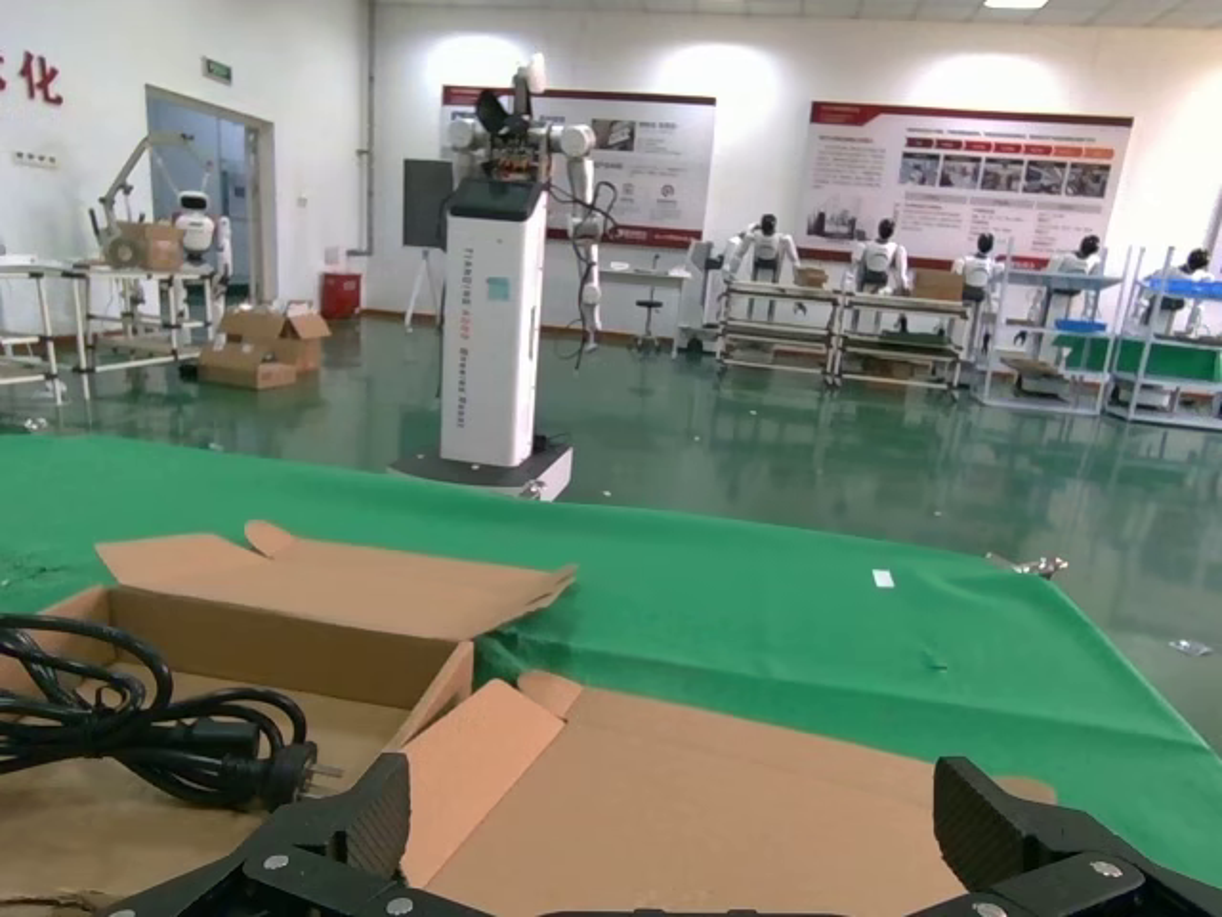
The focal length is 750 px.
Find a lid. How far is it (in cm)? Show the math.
Pixel: (409, 593)
Edge pixels: (100, 544), (539, 608)
Span in the image = √((539 − 100)² + (608 − 544)²) = 444 px
Real span ≈ 33.4 cm
Depth = focal length × real span ÷ span in the image = 750 × 33.4 ÷ 444 = 56.4 cm
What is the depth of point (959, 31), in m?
5.711
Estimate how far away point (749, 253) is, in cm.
588.0
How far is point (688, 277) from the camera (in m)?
6.192
